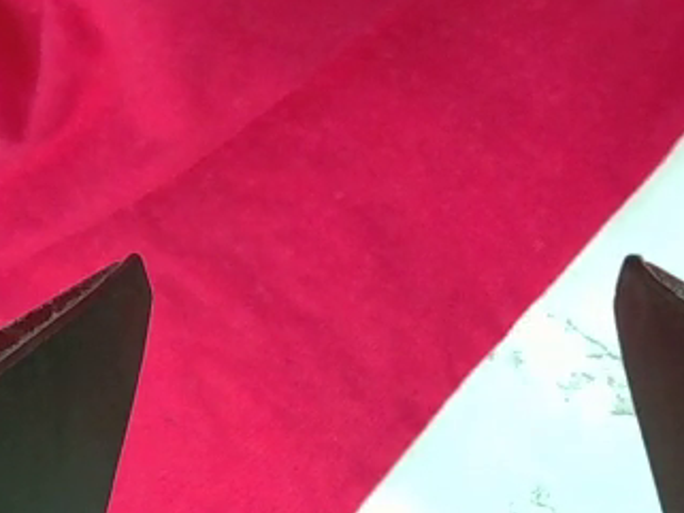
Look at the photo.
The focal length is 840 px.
Q: Can you tell how far pixel x=173, y=290 is from the camera?
(A) 24.8 cm (B) 11.7 cm (C) 52.7 cm (D) 5.5 cm
A: A
Q: Is it pixel x=7, y=433 or pixel x=570, y=433 that's closer to the camera?
(A) pixel x=7, y=433 (B) pixel x=570, y=433
A: A
Q: Pixel x=90, y=11 closer than 40 cm to the lens?
(A) Yes (B) No
A: A
